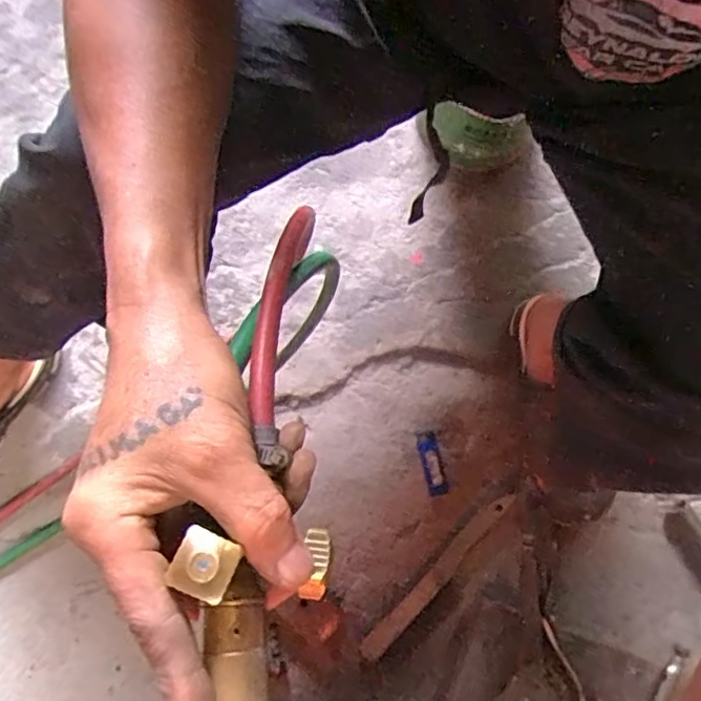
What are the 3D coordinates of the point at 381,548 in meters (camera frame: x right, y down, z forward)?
(0.036, 0.231, 0.711)

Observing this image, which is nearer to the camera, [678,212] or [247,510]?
[247,510]

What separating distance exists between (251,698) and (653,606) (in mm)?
641

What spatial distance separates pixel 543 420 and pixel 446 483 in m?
0.137

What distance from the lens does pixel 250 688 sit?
0.232 m

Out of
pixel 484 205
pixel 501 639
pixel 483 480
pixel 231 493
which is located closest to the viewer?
pixel 231 493

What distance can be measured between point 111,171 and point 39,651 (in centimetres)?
63.0

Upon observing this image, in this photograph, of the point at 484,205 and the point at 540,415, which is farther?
the point at 484,205

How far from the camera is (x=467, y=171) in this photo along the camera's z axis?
2.638 feet

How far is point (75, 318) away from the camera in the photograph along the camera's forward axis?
539 millimetres

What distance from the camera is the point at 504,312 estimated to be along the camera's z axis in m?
0.779

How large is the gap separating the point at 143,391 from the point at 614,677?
653 mm

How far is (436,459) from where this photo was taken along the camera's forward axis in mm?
724

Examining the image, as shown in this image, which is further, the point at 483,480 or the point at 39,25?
the point at 39,25

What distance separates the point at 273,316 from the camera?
0.304 meters

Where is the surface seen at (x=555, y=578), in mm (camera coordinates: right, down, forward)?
(229, 254, 680)

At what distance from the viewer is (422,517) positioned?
2.366 ft

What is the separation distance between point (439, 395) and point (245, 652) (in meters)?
0.549

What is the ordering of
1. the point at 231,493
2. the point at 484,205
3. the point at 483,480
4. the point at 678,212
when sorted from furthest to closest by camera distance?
the point at 484,205
the point at 483,480
the point at 678,212
the point at 231,493

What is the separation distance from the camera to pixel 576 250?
0.797 meters

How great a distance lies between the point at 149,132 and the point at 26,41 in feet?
2.391

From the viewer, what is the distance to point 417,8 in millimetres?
434

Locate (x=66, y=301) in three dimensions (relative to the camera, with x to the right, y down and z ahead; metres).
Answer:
(-0.229, -0.039, 0.493)
